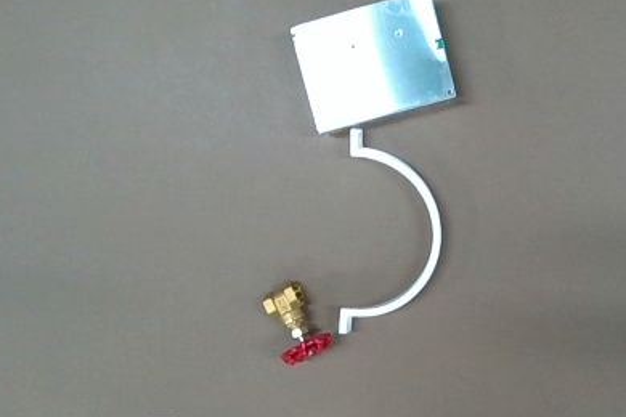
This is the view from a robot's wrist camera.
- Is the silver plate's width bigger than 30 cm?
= no
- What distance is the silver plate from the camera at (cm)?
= 55.7
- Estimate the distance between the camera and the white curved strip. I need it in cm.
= 58.4
